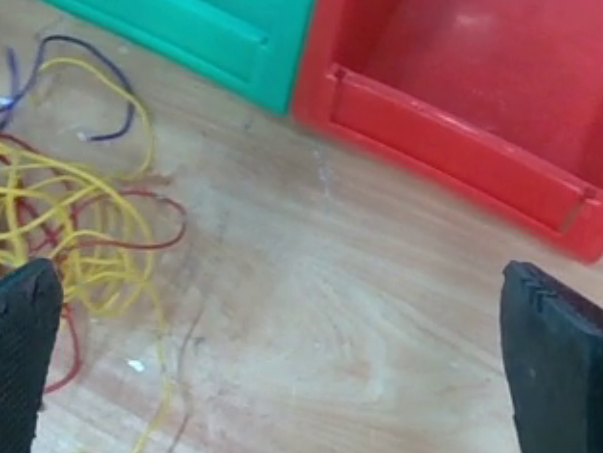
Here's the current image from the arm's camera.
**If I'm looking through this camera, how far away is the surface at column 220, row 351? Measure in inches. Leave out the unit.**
12.6

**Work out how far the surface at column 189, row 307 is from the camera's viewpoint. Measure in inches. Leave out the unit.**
12.8

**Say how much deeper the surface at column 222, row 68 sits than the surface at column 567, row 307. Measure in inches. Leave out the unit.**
7.4

